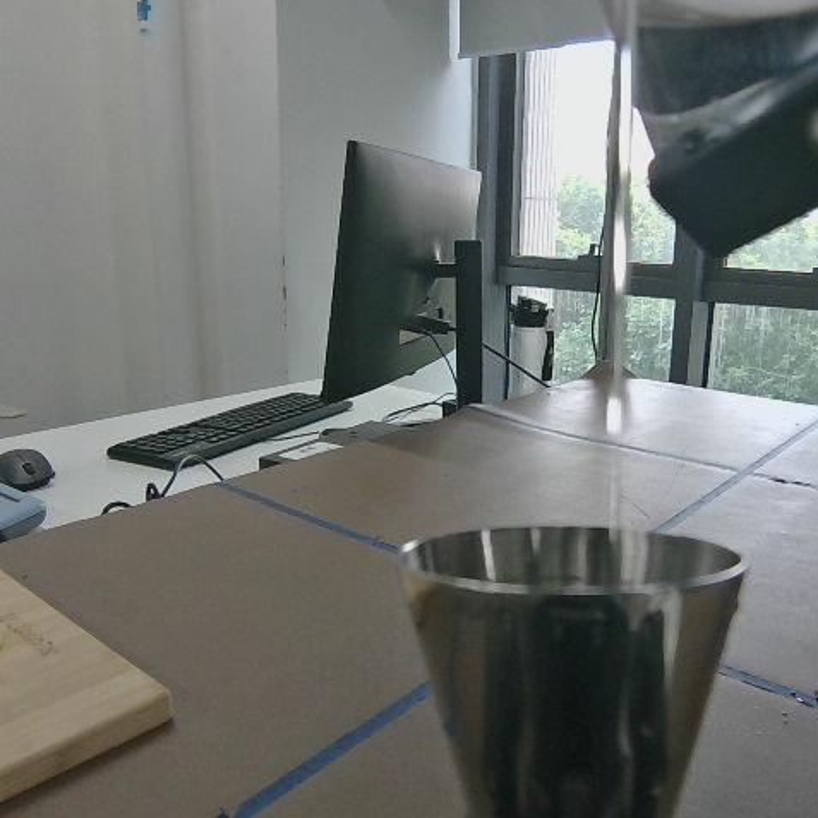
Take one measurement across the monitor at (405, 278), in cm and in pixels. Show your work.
True size ≈ 31.2 cm
Edges: (396, 379), (418, 157)
Size in the image = √((418 - 396)² + (379 - 157)²) = 223 px
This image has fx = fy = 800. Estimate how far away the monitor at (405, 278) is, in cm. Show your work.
Depth = focal length · true size / size in the image = 800 · 31.2 / 223 = 111.9 cm
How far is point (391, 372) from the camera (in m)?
1.150
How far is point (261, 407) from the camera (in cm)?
144.9
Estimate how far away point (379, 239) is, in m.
1.018
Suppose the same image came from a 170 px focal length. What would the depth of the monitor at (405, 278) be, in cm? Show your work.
Depth = focal length · true size / size in the image = 170 · 31.2 / 223 = 23.8 cm
